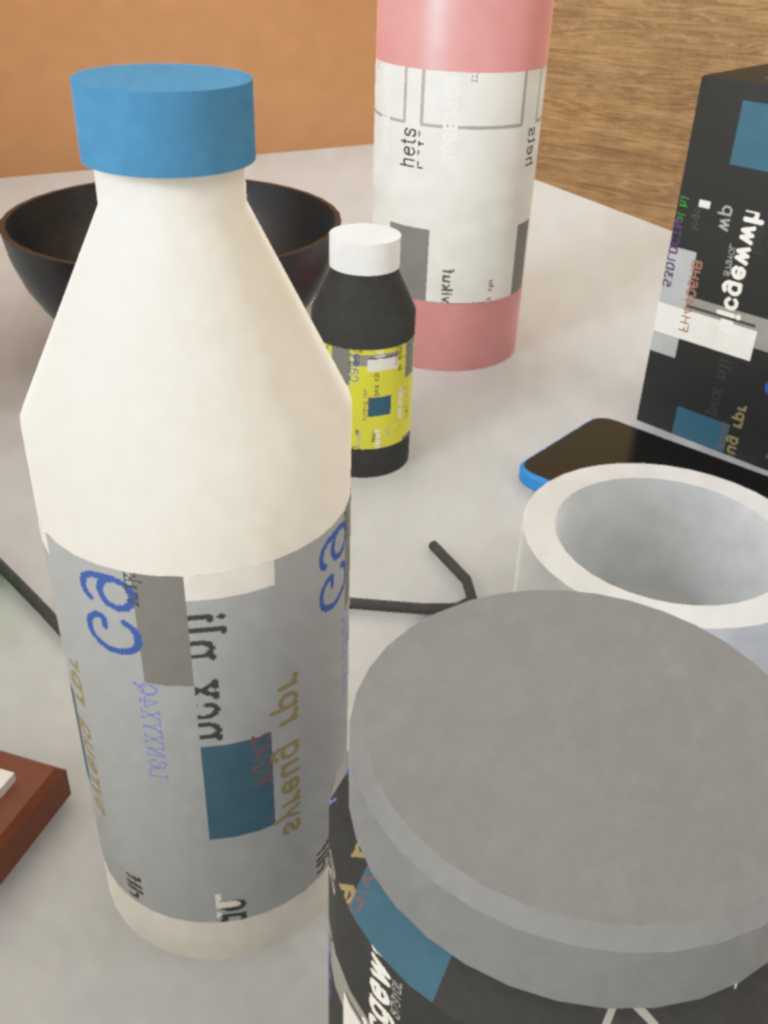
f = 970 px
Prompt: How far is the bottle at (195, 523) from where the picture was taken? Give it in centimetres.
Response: Approximately 17.2 cm.

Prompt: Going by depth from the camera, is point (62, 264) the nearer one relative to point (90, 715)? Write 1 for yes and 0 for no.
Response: 0

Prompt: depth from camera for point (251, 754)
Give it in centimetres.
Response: It's 20.6 cm away.

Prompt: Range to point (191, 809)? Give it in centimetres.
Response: I'd say 21.1 cm.

